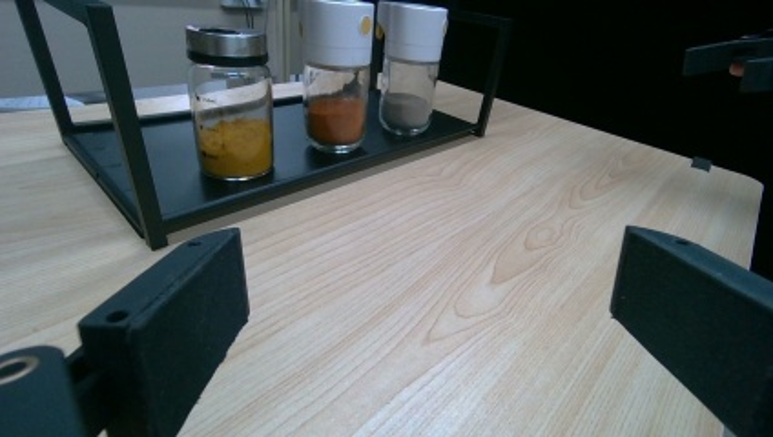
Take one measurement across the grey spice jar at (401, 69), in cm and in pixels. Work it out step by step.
Real size ≈ 6.2 cm
Opposite edges: (381, 69), (438, 69)
Size in the image = 438 − 381 = 57 px
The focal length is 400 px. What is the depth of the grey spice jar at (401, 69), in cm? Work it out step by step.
Depth = focal length × real size ÷ size in the image = 400 × 6.2 ÷ 57 = 43.5 cm
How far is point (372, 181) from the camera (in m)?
0.38
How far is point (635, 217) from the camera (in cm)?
38.4
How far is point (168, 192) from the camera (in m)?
0.30
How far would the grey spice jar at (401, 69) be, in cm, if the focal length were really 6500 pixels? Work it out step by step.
Depth = focal length × real size ÷ size in the image = 6500 × 6.2 ÷ 57 = 707.0 cm
